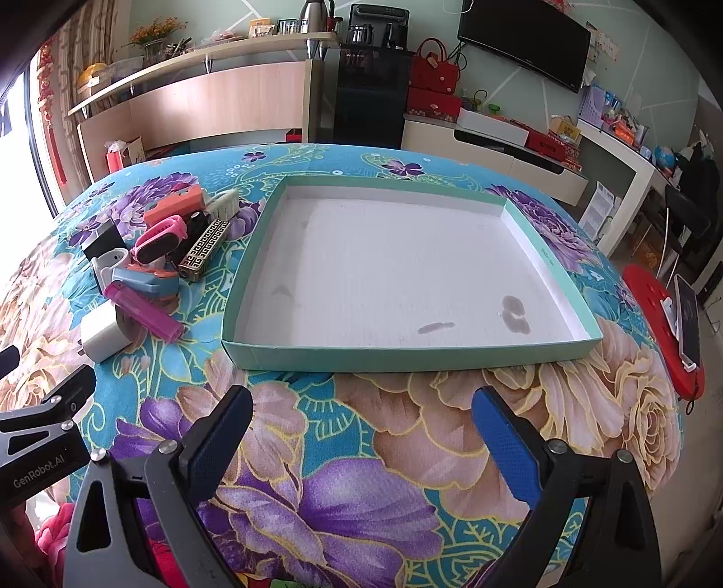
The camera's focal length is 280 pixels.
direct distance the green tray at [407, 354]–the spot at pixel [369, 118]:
130.7 cm
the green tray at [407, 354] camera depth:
15.6 cm
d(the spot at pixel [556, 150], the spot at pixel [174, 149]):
237.6 cm
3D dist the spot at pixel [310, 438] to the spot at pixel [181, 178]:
44.4 cm
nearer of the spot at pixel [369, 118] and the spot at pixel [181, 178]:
the spot at pixel [181, 178]
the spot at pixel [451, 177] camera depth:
39.7 cm
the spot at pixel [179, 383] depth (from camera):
15.2 cm
